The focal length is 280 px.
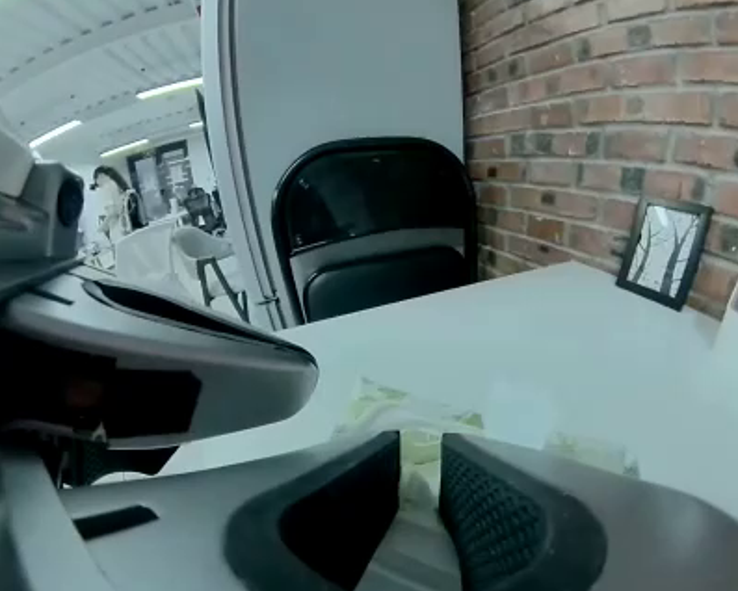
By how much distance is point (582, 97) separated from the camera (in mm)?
342

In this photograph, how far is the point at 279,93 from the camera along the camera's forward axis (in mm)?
480

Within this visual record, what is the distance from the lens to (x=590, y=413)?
0.17 m

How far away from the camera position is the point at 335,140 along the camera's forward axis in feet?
1.77

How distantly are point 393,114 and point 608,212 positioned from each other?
0.47 m

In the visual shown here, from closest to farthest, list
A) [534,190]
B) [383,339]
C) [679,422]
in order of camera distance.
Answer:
[679,422]
[383,339]
[534,190]

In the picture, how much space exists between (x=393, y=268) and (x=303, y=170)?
0.27 meters

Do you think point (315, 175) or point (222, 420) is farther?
point (315, 175)

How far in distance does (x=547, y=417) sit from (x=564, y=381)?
4.9 centimetres

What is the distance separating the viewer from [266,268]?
60.1 centimetres

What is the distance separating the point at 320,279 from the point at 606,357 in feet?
1.68

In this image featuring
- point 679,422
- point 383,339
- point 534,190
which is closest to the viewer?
point 679,422

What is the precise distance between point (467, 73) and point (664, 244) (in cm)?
64.8

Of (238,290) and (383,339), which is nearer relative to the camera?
(383,339)

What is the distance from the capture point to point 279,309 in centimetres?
63.7

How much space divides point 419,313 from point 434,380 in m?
0.13

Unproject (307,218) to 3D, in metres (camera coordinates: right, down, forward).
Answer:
(-0.120, -0.148, 0.541)

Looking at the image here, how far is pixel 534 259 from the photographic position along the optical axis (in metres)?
0.56

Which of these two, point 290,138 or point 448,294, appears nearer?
point 448,294

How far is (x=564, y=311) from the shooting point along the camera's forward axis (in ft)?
1.01

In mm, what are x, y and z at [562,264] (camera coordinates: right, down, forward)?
(354, -60, 441)

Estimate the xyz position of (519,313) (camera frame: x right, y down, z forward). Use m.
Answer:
(0.191, 0.022, 0.324)

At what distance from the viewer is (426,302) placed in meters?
0.39
